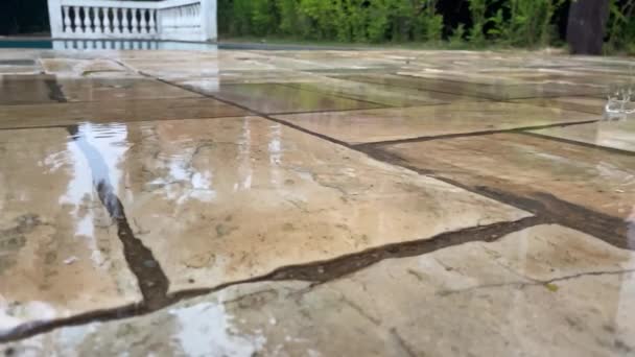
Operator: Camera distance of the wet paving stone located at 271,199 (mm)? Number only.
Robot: 931
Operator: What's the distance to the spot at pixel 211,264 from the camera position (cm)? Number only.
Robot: 76.9
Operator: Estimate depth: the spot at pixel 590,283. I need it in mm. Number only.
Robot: 752
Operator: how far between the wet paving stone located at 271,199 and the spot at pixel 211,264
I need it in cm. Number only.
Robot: 17.7
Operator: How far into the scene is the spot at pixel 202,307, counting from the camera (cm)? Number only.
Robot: 70.6
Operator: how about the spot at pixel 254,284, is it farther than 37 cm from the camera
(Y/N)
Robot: Y.
